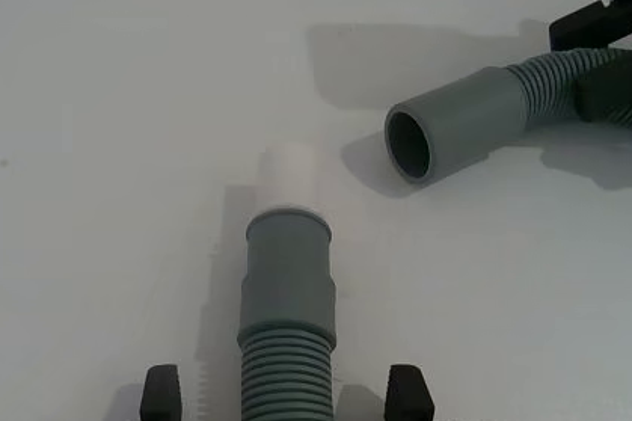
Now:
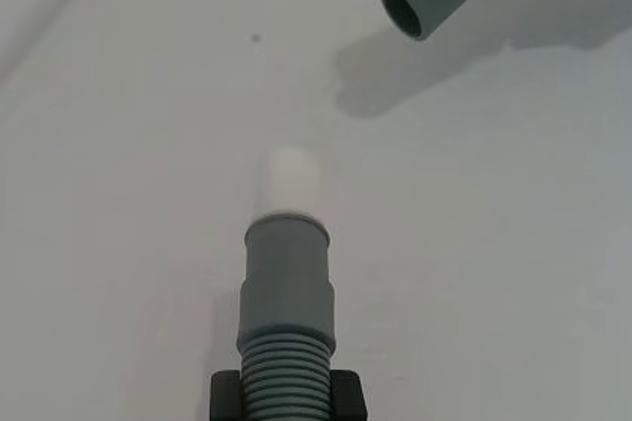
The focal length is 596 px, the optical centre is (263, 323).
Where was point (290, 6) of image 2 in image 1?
out of view
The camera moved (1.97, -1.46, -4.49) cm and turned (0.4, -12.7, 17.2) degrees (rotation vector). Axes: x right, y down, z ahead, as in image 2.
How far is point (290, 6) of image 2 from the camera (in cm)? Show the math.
Match in image 1: out of view, so can't triangulate
Depth by eye ≈ 27.5 cm
